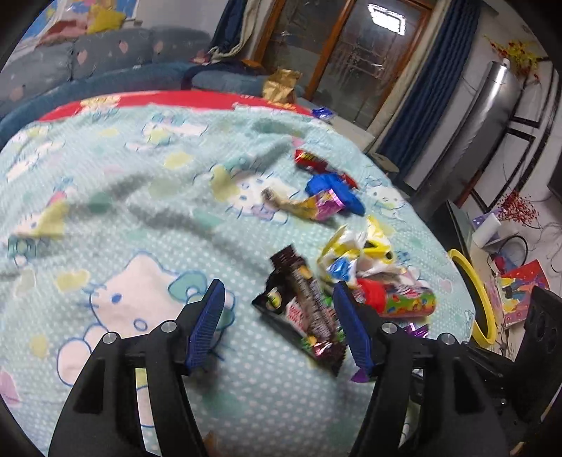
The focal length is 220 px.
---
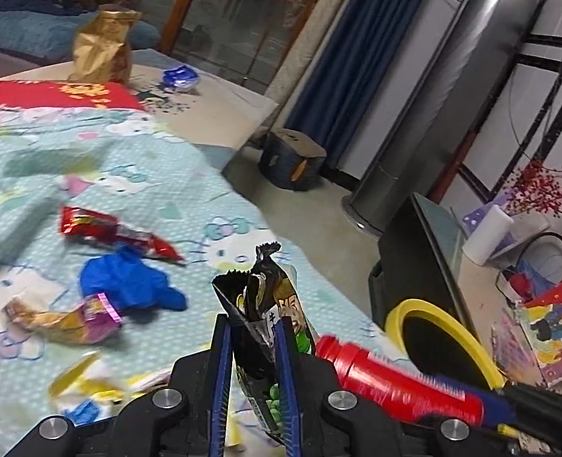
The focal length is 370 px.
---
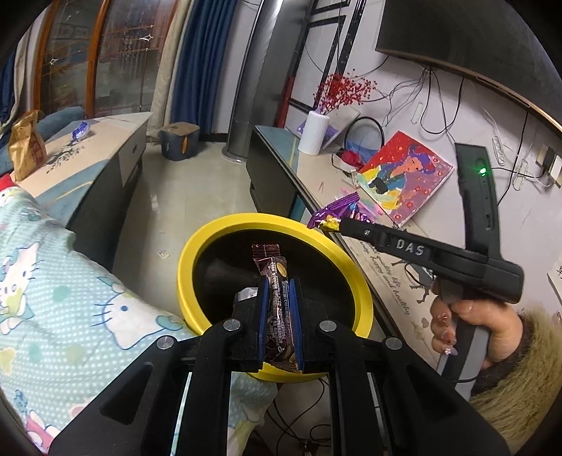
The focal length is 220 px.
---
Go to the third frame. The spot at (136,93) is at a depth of 146 cm.
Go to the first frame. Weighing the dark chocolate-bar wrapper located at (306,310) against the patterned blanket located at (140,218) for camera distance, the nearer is the dark chocolate-bar wrapper.
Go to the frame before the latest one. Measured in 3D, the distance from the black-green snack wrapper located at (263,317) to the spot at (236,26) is 250 cm.
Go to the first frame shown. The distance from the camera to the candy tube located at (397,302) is 15 cm.
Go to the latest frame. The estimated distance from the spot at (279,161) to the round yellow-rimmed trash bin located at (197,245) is 64 cm.
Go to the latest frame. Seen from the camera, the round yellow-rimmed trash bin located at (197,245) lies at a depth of 27 cm.
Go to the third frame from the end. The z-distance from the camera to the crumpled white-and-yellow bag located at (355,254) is 17 cm.
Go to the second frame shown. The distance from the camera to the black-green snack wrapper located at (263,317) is 12 cm.
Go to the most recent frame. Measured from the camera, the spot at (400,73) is 63 cm away.
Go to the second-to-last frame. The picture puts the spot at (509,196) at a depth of 111 cm.
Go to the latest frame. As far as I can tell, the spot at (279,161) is 83 cm from the camera.
